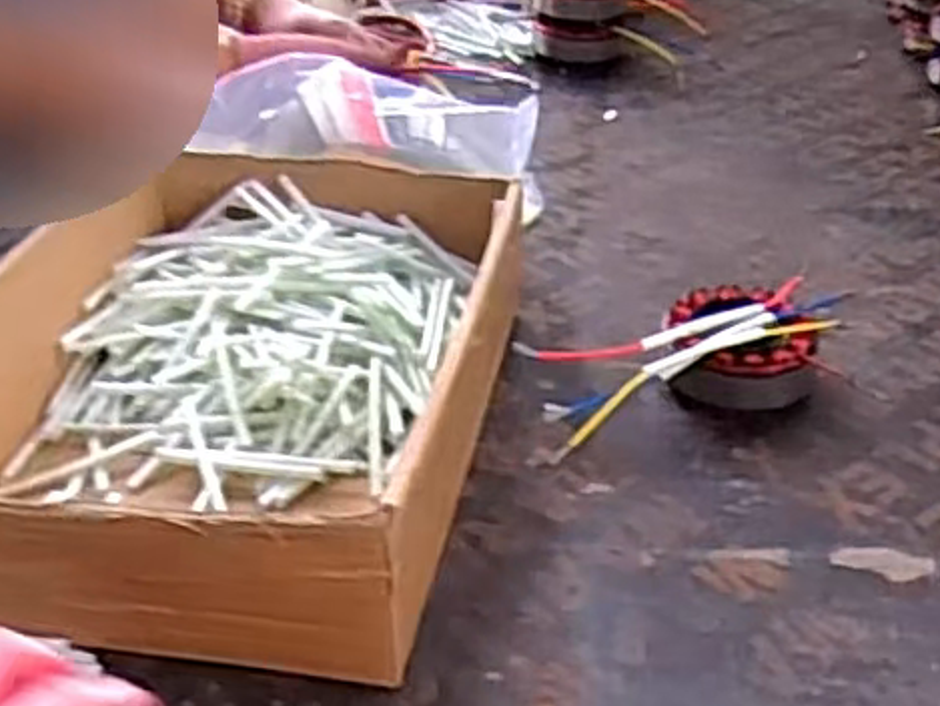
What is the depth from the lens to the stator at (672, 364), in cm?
66.7
